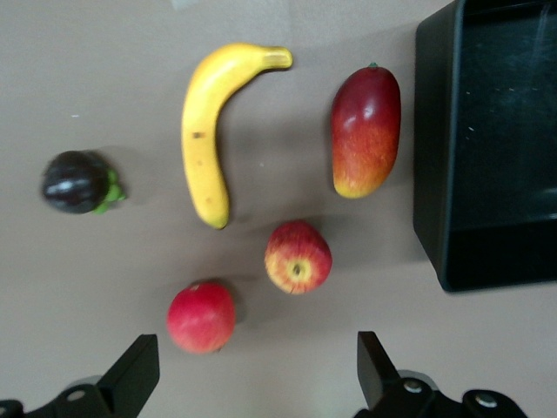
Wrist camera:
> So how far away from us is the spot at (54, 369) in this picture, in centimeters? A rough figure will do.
48
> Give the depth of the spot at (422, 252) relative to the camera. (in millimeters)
400
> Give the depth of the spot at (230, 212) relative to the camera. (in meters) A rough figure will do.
0.38
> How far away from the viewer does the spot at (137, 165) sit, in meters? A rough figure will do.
0.36
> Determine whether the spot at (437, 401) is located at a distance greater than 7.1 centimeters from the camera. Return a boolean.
true
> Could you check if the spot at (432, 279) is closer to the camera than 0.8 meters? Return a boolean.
true
